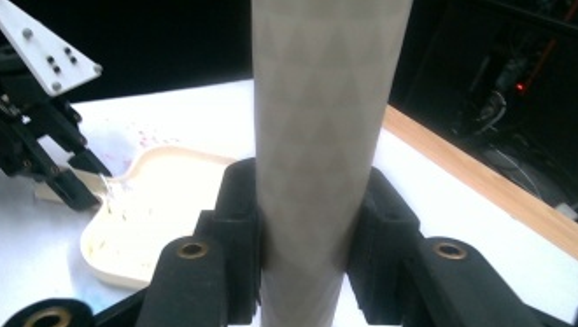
(1) farther from camera: the surface at (352, 243) than the surface at (475, 62)? (yes/no)
Solution: no
(2) depth from camera for the surface at (445, 243)
A rough figure will do.
Solution: 7 centimeters
(3) Any idea how far the surface at (191, 16) is from the surface at (340, 235)? A rough figure will do.
Solution: 113 centimeters
(4) What's the camera's distance to the surface at (190, 46)? A rough figure will do.
Solution: 113 centimeters
(5) Estimate depth: the surface at (340, 235). A rough figure will do.
Solution: 8 centimeters
(6) Which one is closer to the lens, the surface at (191, 16) or the surface at (465, 72), in this image?
Solution: the surface at (191, 16)
